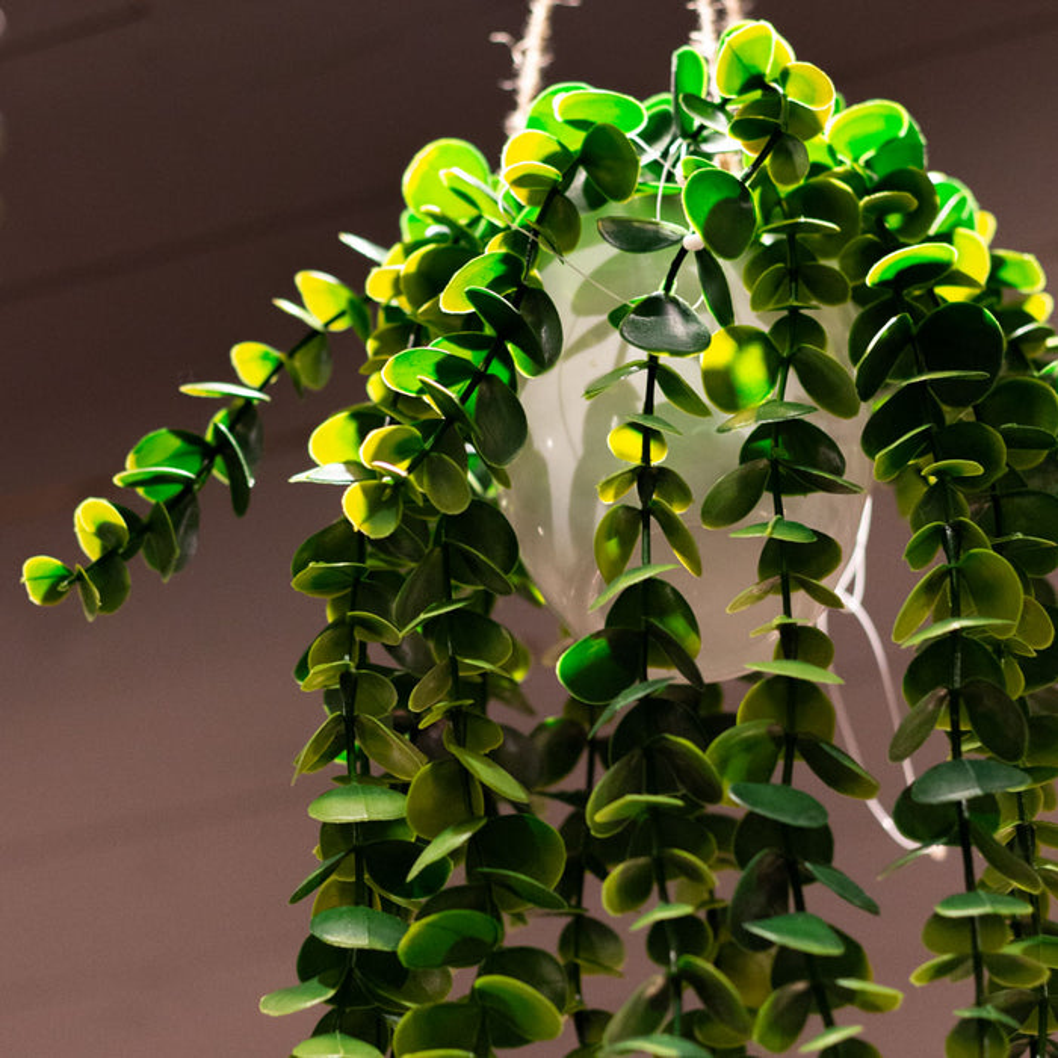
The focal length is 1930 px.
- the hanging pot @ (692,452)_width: 11.2 centimetres
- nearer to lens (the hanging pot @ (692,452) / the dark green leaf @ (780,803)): the dark green leaf
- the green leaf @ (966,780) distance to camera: 44.6 centimetres
